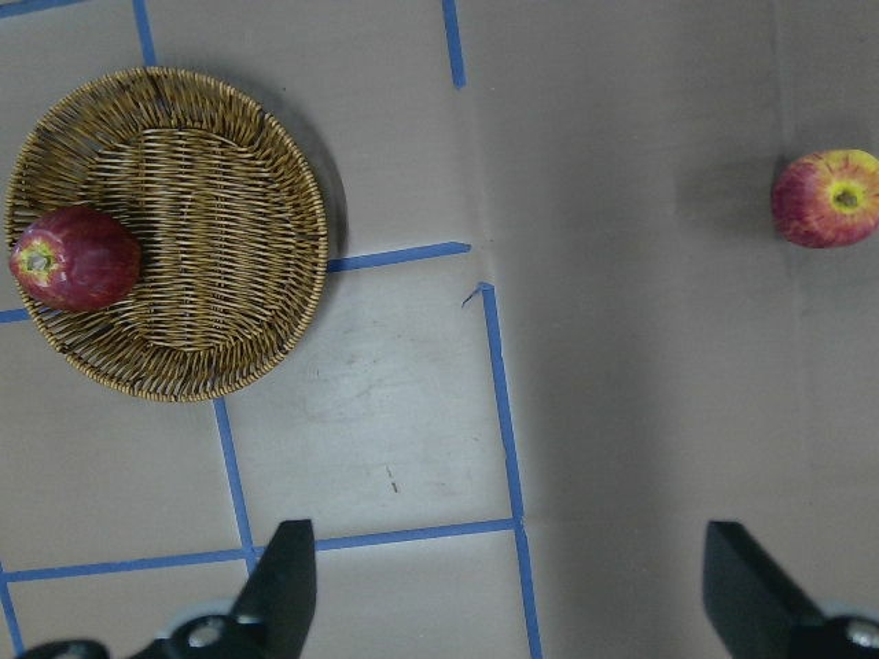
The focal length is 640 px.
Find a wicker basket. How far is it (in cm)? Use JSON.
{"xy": [166, 150], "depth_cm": 49.3}
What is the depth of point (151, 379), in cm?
49.9
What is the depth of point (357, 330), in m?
0.51
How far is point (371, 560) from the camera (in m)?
0.54
